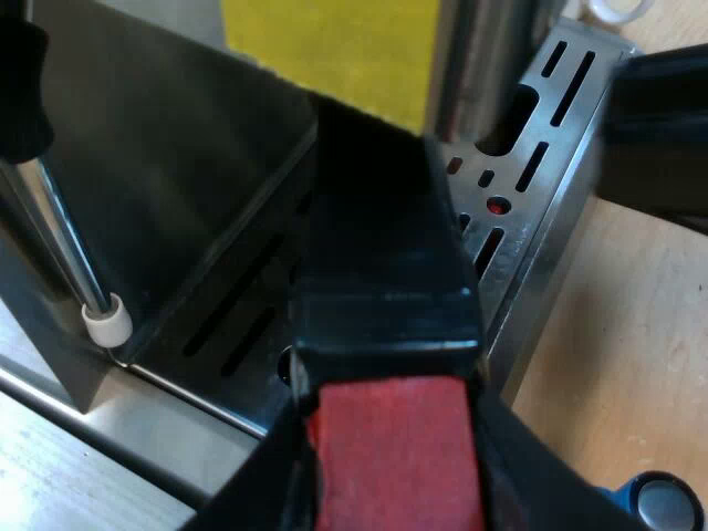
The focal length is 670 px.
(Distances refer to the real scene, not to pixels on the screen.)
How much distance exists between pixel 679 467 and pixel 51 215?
10.35 inches

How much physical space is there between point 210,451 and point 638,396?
0.195 m

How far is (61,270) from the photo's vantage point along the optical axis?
0.619 ft

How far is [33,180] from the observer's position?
0.516 feet

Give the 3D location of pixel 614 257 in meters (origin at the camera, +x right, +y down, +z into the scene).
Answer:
(0.132, -0.013, 0.355)

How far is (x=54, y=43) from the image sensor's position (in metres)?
0.156

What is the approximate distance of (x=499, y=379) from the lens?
24.9cm

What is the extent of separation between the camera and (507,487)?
0.265 ft

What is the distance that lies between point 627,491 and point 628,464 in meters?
0.081

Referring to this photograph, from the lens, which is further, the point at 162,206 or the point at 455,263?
the point at 162,206

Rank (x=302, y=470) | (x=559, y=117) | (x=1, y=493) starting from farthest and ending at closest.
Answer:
(x=559, y=117) → (x=1, y=493) → (x=302, y=470)

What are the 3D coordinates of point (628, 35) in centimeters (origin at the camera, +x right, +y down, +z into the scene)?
(18.8, -17.4, 47.7)

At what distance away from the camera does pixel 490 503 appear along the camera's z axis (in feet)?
0.280

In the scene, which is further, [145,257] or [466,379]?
[145,257]

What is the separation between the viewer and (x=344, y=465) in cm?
8.2

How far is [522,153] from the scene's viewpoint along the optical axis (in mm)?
315

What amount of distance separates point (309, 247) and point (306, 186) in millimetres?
205
